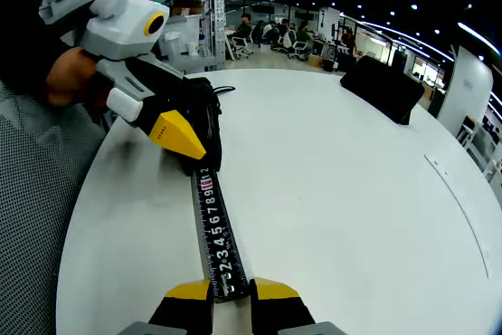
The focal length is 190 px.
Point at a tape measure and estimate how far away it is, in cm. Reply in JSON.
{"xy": [220, 253], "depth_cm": 12.9}
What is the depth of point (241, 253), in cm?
14.0
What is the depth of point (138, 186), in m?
0.189
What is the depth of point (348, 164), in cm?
20.3
